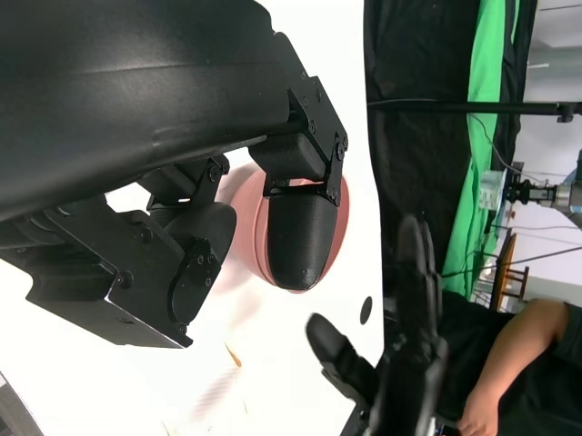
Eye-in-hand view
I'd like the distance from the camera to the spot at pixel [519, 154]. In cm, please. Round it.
183cm

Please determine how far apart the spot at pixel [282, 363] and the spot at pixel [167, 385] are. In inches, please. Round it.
8in

